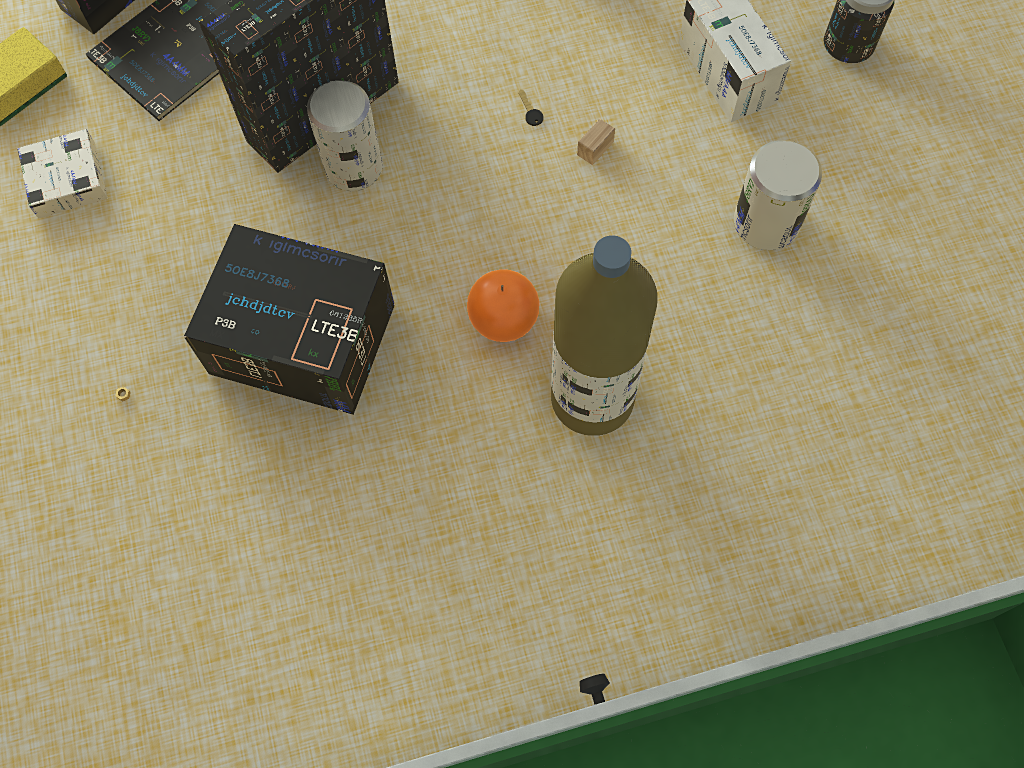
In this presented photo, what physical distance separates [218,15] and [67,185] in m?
0.286

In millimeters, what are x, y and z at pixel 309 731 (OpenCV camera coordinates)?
(-190, 327, 1070)

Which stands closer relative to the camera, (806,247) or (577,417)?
(577,417)

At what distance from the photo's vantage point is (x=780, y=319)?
4.019ft

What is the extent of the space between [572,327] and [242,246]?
38.9cm

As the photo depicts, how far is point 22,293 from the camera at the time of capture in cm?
125.0

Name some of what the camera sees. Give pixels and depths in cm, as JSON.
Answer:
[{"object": "key", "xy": [531, 112], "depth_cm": 132.7}]

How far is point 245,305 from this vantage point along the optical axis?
3.715 feet

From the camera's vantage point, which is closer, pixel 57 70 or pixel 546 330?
pixel 546 330

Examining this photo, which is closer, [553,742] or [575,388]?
[553,742]

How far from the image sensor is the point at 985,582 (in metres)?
1.114

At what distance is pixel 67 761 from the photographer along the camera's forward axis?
3.486ft

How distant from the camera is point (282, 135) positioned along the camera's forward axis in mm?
1259

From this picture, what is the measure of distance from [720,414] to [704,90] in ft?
1.339

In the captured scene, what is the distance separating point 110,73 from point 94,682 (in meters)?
0.709

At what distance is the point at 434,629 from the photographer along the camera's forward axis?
110.4 centimetres

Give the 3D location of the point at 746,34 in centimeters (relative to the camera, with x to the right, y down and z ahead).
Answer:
(26.3, -39.2, 127.4)

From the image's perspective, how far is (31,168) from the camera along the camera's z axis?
4.198 feet
